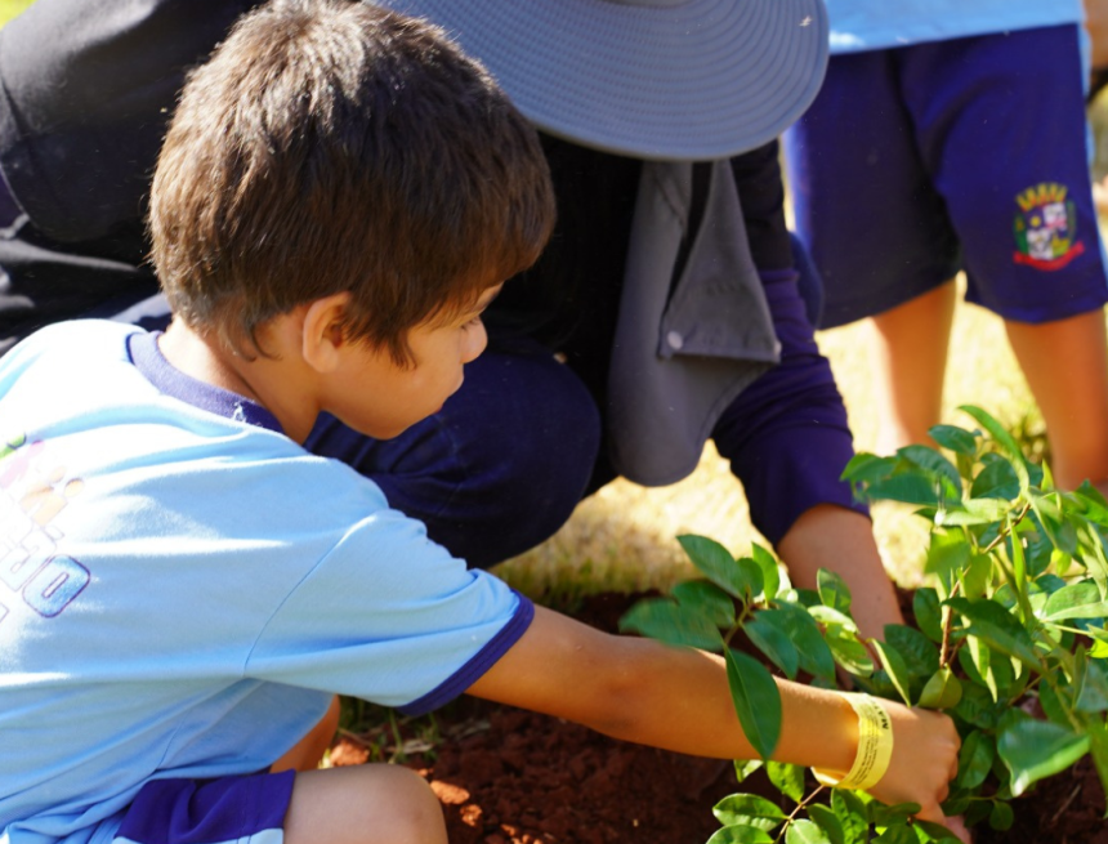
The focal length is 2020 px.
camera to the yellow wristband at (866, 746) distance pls Around 1115 millimeters
